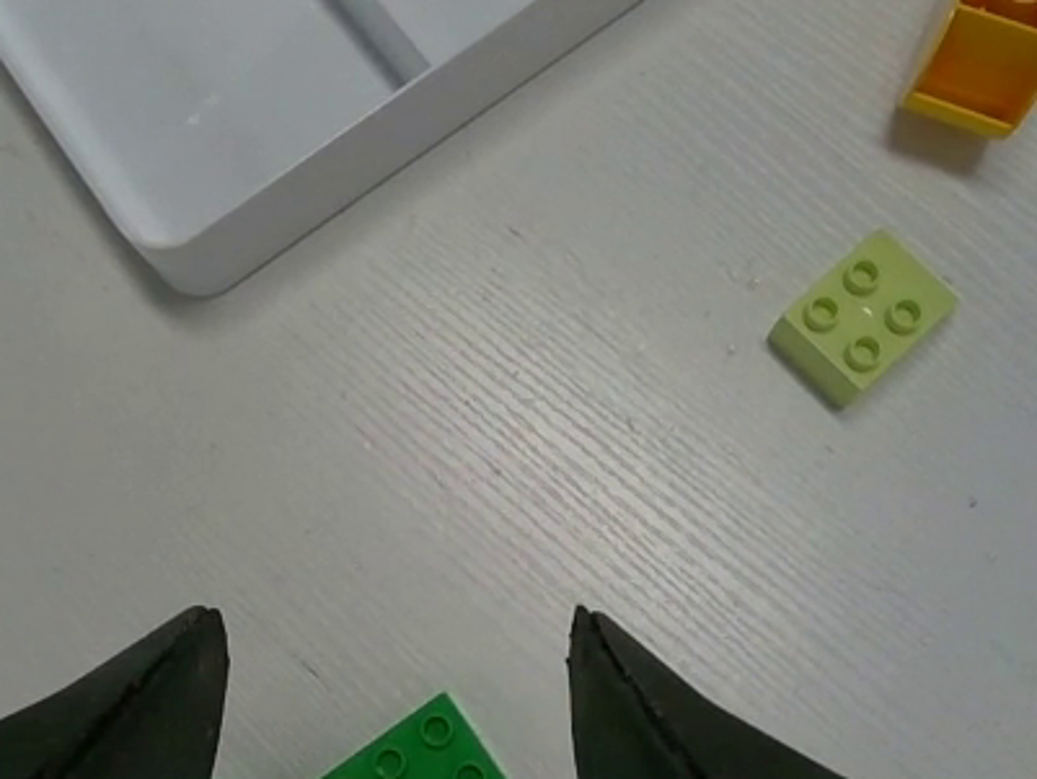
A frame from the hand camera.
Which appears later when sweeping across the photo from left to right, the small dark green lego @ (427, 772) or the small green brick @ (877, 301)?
the small green brick
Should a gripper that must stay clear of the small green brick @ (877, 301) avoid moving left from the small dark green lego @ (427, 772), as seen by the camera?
no
